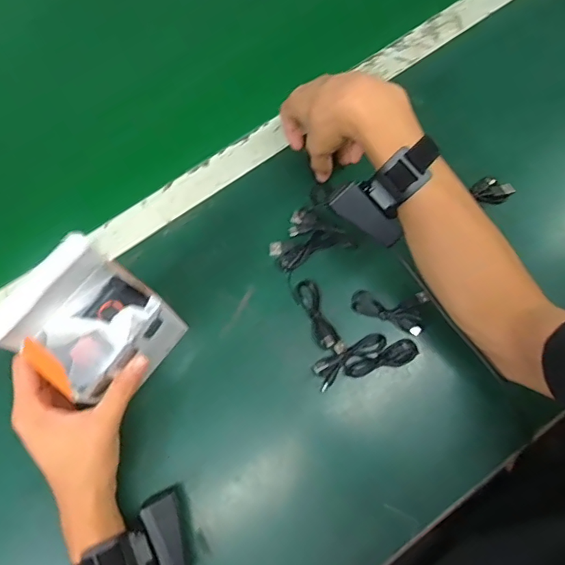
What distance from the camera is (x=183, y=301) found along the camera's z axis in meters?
0.495

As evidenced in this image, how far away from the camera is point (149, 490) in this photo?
0.432 m

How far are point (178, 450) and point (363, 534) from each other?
0.185m

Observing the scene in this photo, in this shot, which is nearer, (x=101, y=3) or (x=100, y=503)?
(x=100, y=503)

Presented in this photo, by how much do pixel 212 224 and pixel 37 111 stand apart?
40.1 centimetres

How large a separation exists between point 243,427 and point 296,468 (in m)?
0.063

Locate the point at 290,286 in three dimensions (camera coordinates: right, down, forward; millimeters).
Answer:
(8, 5, 499)

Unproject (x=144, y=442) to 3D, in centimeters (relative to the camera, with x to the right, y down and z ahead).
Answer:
(-12.7, 14.7, 44.6)

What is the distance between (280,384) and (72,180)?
20.00 inches

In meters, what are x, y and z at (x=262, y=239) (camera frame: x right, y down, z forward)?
(-0.021, -0.046, 0.515)

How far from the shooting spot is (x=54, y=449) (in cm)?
38.1

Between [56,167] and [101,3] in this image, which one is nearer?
[101,3]

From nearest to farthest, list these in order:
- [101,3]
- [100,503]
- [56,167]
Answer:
[100,503]
[101,3]
[56,167]

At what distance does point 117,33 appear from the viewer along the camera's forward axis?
702 mm

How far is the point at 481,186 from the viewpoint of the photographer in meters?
0.524

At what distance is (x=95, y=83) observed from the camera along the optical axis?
0.727 meters

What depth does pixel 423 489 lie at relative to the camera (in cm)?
44.2

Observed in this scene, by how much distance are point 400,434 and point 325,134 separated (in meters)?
0.287

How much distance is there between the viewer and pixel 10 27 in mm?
666

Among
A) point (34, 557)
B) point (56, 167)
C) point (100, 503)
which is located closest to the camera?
point (100, 503)

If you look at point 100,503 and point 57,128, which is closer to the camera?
point 100,503

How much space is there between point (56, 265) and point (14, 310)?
0.128 ft

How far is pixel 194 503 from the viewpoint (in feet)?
1.443
